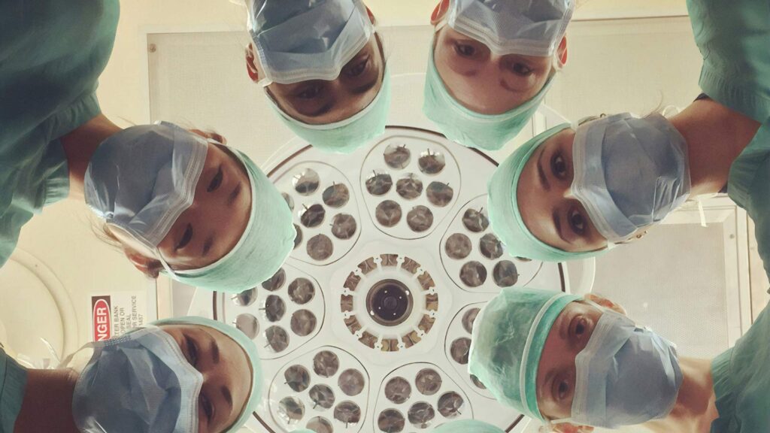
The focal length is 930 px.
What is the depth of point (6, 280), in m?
1.522
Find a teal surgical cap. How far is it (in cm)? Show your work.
Pixel: (253, 242)
Edges: (222, 289), (279, 192)
Span in the image = sqrt((279 - 222)^2 + (289 - 192)^2) = 113 px
Actual span: about 14.8 cm
Depth = focal length * actual span / span in the image = 930 * 14.8 / 113 = 121.8 cm
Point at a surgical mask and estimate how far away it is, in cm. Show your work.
Pixel: (145, 181)
Edges: (114, 225), (180, 128)
Span in the image = sqrt((180 - 114)^2 + (225 - 128)^2) = 117 px
Actual span: about 14.2 cm
Depth = focal length * actual span / span in the image = 930 * 14.2 / 117 = 112.9 cm
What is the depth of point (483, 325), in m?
1.278
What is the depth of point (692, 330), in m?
1.582
